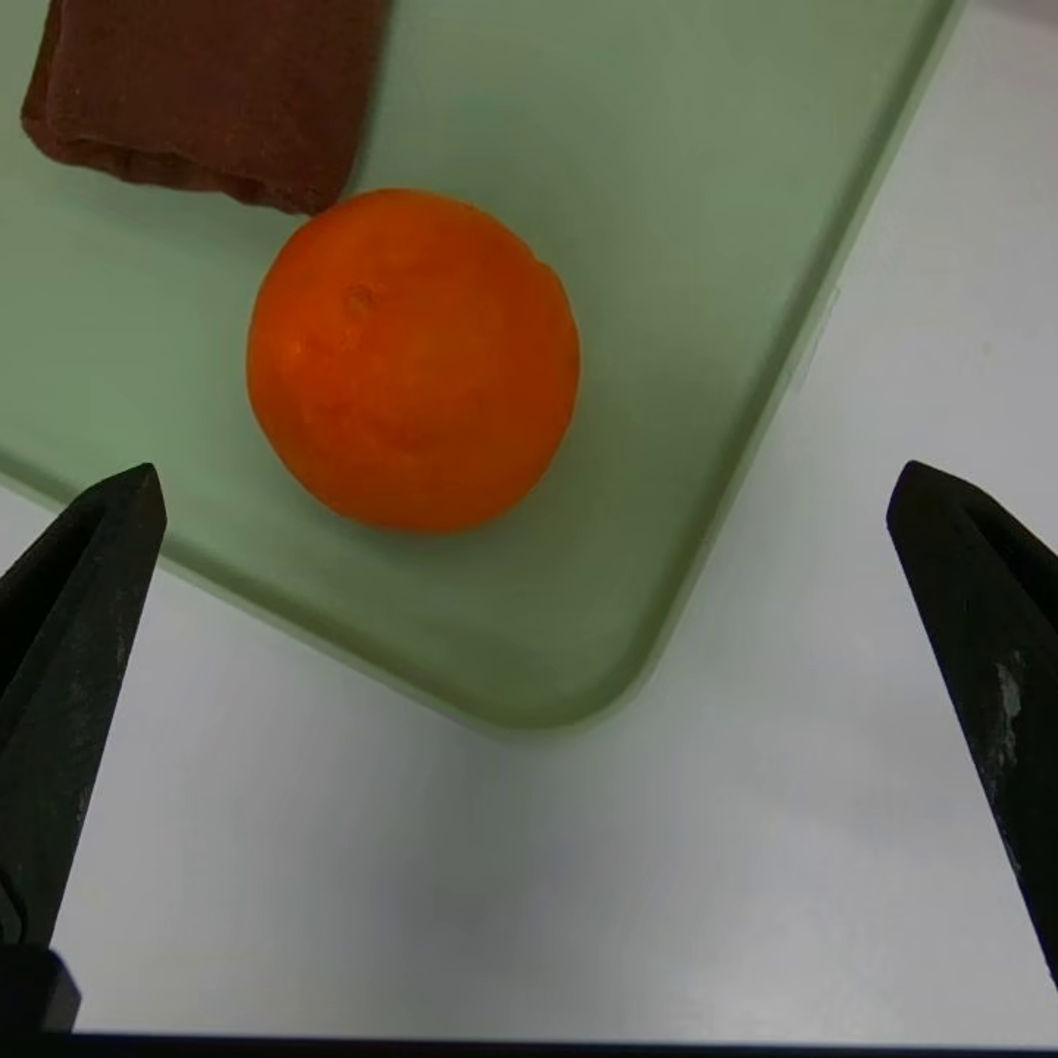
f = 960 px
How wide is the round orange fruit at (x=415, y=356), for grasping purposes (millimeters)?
72 mm or so.
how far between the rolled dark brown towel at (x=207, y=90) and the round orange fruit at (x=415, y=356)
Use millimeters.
My estimate is 93 mm.
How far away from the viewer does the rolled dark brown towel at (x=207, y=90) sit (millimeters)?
Its depth is about 225 mm.
